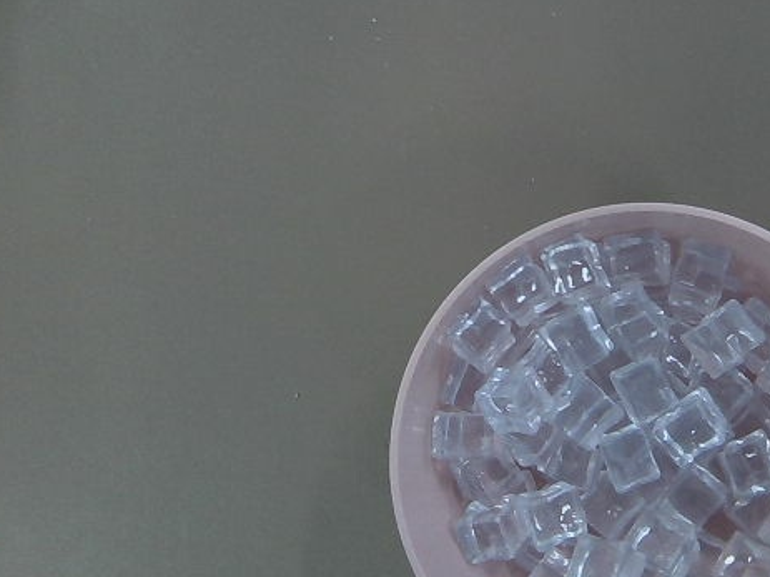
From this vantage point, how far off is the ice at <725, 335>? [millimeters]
326
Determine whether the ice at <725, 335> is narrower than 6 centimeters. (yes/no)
Yes.
